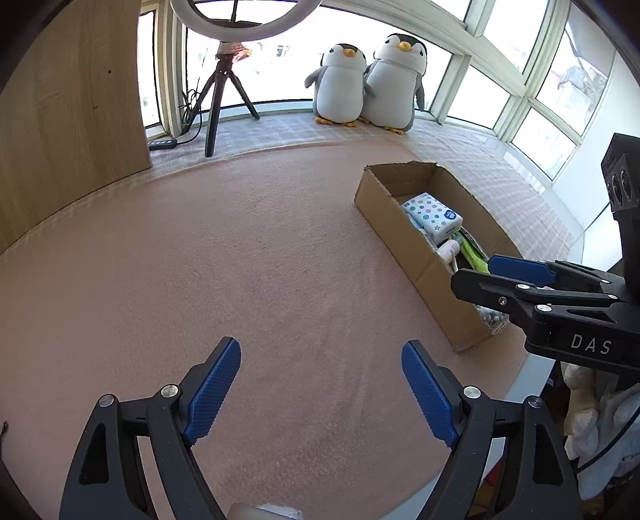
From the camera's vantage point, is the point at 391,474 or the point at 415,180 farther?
the point at 415,180

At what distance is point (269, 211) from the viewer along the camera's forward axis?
1.032ft

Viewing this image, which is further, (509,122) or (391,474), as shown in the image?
(509,122)

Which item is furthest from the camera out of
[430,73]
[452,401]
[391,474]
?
[430,73]

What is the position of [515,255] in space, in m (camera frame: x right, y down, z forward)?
(0.292, -0.026, 0.288)

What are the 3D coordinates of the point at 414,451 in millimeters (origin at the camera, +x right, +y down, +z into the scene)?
(90, 174, 183)

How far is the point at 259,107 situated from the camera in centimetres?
48.3

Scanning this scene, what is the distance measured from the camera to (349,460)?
0.567 ft

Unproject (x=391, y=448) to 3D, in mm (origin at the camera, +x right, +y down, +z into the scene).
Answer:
(66, 166, 183)

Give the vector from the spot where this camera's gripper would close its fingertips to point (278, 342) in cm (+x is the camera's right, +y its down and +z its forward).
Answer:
(-4.1, 3.1, 9.5)

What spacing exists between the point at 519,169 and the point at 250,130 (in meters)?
1.132

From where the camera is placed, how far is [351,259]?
296 mm

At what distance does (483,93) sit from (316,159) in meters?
1.126

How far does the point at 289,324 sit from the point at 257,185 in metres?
0.218

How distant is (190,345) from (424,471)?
10.39 inches

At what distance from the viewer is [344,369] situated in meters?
0.222

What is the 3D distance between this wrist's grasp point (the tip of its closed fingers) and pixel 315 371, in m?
0.103

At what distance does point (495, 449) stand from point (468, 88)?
126.3 cm

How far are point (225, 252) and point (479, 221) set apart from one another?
0.373 m

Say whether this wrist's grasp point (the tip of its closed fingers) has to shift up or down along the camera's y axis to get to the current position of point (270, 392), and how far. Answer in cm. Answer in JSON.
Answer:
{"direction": "down", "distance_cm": 7.2}

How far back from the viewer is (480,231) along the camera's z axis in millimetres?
333

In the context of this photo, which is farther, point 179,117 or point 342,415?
point 179,117

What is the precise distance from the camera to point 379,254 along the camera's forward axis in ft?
1.011

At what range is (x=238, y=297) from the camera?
242mm

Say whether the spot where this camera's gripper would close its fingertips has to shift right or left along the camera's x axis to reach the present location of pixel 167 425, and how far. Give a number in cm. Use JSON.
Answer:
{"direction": "left", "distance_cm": 4.6}

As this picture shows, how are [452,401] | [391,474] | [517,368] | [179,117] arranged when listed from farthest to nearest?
[179,117] → [517,368] → [391,474] → [452,401]

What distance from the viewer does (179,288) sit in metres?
0.233
